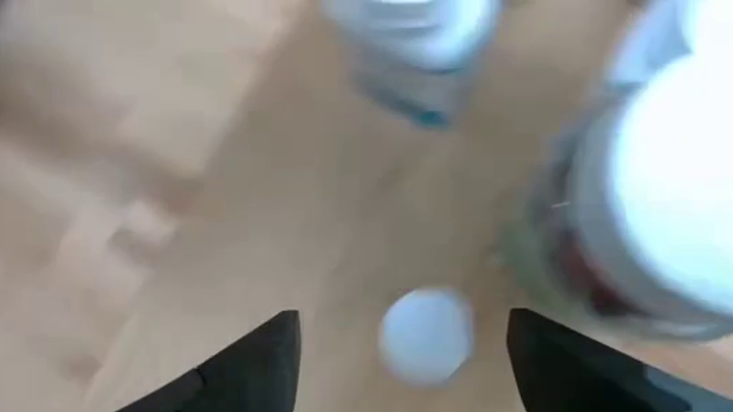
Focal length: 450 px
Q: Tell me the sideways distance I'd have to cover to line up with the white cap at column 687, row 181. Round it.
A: Right: 4 cm.
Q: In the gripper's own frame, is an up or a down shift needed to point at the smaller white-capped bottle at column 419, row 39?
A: Up.
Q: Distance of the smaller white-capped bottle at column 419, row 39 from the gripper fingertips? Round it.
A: About 8 cm.
